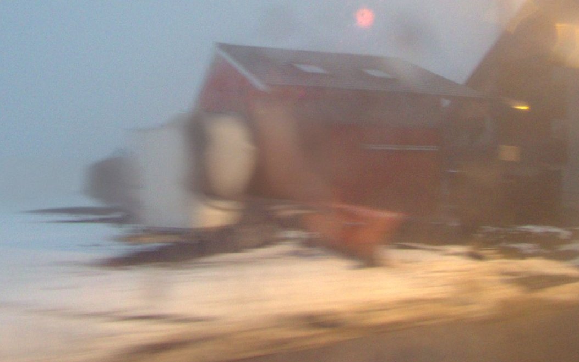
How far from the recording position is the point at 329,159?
2095cm

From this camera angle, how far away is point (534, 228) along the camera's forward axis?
16369 mm

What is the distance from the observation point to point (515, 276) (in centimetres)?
807

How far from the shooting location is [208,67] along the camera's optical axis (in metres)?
24.7

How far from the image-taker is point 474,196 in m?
18.1

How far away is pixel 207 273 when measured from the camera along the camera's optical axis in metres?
8.03

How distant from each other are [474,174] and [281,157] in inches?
341

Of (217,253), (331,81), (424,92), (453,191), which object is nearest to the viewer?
(217,253)

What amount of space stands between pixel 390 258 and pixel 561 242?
8.45 m

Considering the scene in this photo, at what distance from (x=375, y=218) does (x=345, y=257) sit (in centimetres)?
96

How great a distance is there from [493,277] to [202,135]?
16.6ft

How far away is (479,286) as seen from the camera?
22.9 ft

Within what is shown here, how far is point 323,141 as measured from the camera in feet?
68.4

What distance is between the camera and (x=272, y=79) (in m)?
18.9

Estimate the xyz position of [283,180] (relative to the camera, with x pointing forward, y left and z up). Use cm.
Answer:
(1170, 15, 1)

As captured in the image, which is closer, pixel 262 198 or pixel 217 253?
pixel 217 253

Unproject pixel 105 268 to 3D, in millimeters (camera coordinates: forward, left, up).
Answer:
(8376, 2936, -1356)

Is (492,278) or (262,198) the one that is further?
(262,198)

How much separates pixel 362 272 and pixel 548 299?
7.61 ft

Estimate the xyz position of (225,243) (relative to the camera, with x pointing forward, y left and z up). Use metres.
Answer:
(10.90, 1.30, -1.22)

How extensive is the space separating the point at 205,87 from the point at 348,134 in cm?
794

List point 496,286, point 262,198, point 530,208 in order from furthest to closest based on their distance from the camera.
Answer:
point 530,208
point 262,198
point 496,286

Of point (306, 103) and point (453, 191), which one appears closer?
point (453, 191)
